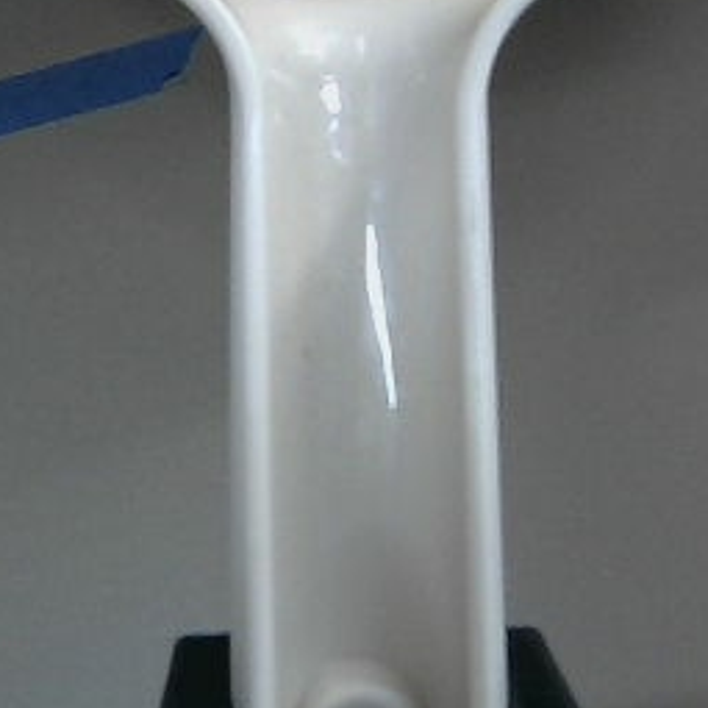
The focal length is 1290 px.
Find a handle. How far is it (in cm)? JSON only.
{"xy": [367, 428], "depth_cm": 14.2}
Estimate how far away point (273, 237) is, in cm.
14.3
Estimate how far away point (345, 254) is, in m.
0.144
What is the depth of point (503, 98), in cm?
23.5
